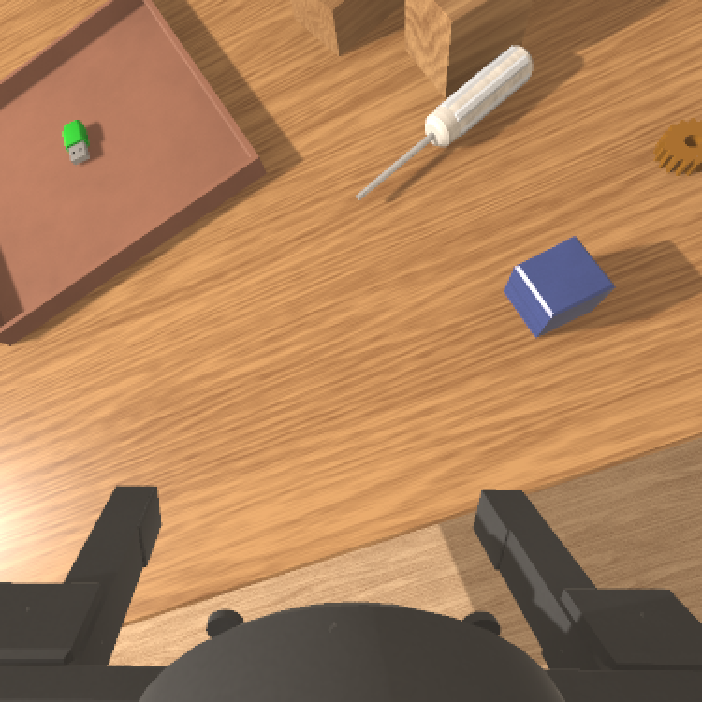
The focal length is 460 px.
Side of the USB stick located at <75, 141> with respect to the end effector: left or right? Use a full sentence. With respect to the fingers, the USB stick located at <75, 141> is located on the left.
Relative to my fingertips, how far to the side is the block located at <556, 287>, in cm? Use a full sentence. Compared with the fingertips, the block located at <556, 287> sits off to the side by 10.7cm right.
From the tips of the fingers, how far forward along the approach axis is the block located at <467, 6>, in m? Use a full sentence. The block located at <467, 6> lies ahead of the gripper tips, along the gripper axis, by 0.180m.
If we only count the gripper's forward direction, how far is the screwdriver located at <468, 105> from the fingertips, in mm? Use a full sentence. The axial distance from the jaws to the screwdriver located at <468, 105> is 181mm.
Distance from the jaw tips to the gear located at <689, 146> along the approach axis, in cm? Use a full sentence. Along the tool axis, the gear located at <689, 146> sits beyond the tool tip by 14.6cm.
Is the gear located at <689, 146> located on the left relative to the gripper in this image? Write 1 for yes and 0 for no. 0
